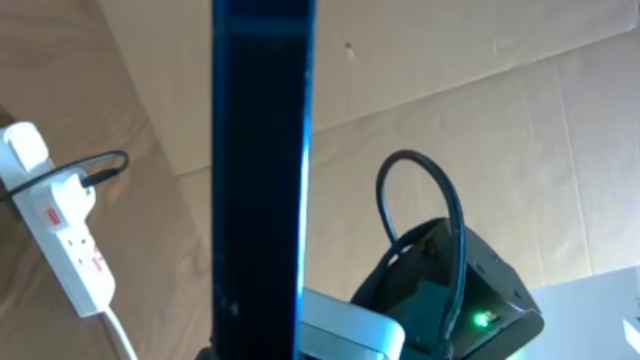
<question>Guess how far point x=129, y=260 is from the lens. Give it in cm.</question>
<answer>around 65.3 centimeters</answer>
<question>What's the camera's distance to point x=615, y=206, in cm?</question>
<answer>around 92.2 centimeters</answer>
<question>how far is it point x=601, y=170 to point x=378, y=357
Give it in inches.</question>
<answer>around 34.1 inches</answer>
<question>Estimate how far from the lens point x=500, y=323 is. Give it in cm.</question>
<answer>around 24.1 centimeters</answer>
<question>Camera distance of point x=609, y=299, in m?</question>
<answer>around 3.668 meters</answer>
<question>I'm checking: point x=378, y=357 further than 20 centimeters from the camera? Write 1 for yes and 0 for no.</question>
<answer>0</answer>
